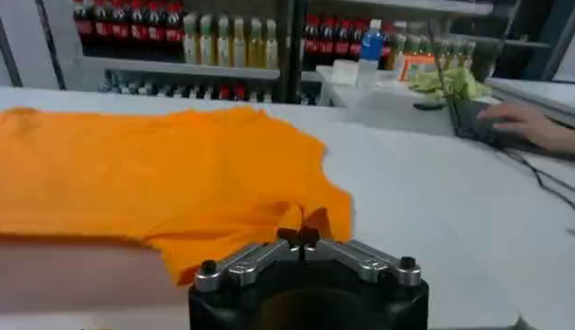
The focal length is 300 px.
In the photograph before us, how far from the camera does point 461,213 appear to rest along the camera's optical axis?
0.398 metres

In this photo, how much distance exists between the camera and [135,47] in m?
1.344

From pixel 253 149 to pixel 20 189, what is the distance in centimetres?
30.4

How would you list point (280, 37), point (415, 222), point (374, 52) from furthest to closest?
point (280, 37)
point (374, 52)
point (415, 222)

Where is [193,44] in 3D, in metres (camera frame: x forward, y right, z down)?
(1.346, -0.414, -0.532)

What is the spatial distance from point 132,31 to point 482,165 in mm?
1387

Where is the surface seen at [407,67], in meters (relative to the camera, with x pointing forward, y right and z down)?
(1.133, 0.452, -0.367)

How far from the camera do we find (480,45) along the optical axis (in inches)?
58.11

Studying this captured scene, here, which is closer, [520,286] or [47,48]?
[520,286]

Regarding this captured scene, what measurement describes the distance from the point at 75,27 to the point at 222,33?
0.618 meters

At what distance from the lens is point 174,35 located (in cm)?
132.9

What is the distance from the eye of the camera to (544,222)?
39.4 cm

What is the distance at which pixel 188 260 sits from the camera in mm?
268

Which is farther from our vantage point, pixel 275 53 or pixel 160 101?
pixel 275 53

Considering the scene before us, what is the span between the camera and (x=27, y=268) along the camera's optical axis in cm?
26.9

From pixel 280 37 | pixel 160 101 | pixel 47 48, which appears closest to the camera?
pixel 160 101

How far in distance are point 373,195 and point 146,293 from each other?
29.8 cm

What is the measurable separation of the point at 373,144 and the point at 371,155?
0.051 meters

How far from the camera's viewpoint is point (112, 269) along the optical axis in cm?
27.4

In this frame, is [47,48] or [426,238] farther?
[47,48]

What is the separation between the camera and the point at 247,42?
138.1 cm

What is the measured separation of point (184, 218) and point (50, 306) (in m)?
0.129

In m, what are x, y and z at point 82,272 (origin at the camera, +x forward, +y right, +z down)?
(0.268, -0.183, 0.096)
